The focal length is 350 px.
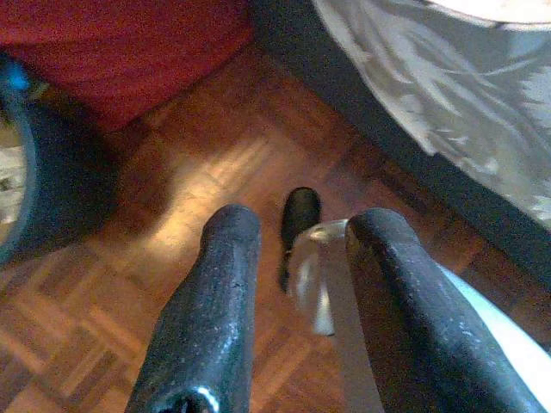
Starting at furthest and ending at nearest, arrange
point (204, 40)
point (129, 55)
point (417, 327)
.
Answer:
point (204, 40) → point (129, 55) → point (417, 327)

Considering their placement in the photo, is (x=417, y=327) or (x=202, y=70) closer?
(x=417, y=327)

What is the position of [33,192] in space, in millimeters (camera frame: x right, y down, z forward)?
(-258, -14, 368)

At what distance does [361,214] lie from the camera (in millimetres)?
99

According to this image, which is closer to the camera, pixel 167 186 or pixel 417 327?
pixel 417 327

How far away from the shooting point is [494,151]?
37.7 centimetres

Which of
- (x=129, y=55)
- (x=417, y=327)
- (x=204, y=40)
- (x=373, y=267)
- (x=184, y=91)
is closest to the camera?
(x=417, y=327)

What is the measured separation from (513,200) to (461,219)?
234mm

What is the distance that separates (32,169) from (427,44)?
1.370 ft

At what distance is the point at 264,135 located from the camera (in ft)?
2.11

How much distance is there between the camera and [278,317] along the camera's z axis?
0.65 meters

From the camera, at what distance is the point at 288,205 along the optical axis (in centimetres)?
63.7

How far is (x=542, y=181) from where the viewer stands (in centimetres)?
35.9

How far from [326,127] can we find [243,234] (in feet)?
1.93

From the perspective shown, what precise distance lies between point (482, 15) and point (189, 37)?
0.40m

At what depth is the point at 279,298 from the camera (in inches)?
25.67

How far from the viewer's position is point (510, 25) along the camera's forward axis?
229mm

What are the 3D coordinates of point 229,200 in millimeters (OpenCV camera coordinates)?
(-86, -8, 644)

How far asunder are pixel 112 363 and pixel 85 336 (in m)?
0.07

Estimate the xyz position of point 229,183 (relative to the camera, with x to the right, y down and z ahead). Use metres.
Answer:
(-0.086, -0.040, 0.645)

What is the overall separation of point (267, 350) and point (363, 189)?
35.4 centimetres

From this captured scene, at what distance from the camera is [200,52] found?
0.55 meters

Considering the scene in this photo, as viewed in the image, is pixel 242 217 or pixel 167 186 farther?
pixel 167 186
